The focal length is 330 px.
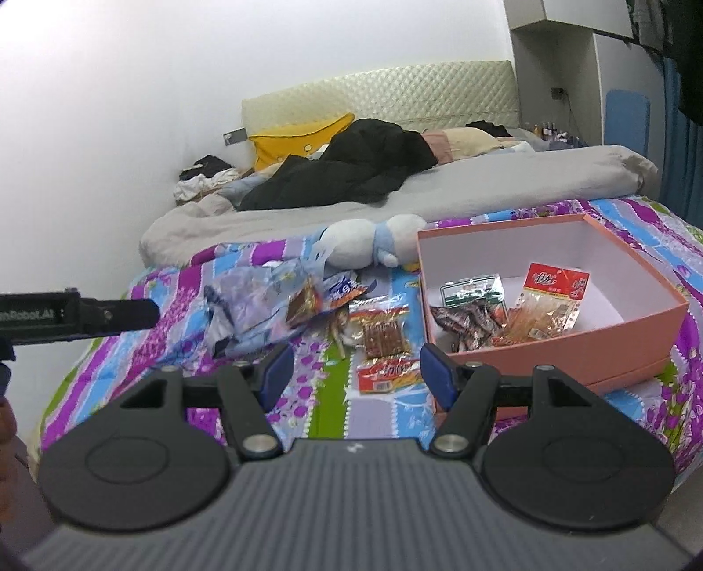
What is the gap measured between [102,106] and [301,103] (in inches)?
48.44

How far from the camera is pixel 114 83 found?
1.163 m

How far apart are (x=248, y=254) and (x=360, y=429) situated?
0.537 metres

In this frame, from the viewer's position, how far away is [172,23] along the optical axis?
159.2 centimetres

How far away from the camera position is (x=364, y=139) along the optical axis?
1.075m

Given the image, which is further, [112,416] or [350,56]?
[350,56]

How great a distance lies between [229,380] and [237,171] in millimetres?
2270

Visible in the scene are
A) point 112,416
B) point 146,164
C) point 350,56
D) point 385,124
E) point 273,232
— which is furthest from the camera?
point 350,56

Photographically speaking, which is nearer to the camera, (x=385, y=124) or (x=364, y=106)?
(x=385, y=124)

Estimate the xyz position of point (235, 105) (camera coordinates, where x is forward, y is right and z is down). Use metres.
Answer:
(1.946, -0.839, -1.160)

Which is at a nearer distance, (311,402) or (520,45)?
(311,402)

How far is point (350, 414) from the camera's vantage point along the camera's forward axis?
0.391 m

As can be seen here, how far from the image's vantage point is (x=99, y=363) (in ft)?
1.790

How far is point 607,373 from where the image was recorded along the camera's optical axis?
286 millimetres

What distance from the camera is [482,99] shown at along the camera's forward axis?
1.805m

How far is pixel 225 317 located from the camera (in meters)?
0.479

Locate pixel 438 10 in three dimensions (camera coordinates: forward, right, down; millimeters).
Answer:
(1589, 540, -1734)

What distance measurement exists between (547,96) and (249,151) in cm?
216.2

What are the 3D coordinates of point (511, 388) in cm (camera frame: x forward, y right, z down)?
(8.2, 4.4, 3.3)

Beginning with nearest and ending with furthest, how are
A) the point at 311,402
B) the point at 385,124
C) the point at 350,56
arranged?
1. the point at 311,402
2. the point at 385,124
3. the point at 350,56

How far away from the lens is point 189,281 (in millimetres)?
777

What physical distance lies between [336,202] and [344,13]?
1.628 m

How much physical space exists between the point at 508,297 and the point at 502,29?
7.056 ft
